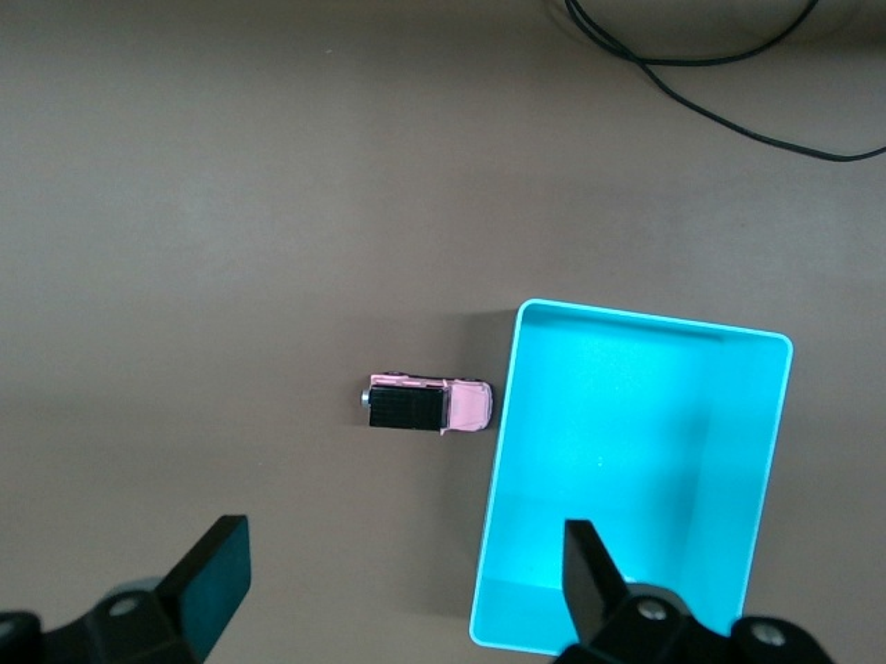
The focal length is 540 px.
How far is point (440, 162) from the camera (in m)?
0.557
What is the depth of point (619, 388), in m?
0.567
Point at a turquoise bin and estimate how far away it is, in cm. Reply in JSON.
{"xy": [641, 418], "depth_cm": 56.8}
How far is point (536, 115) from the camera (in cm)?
55.2
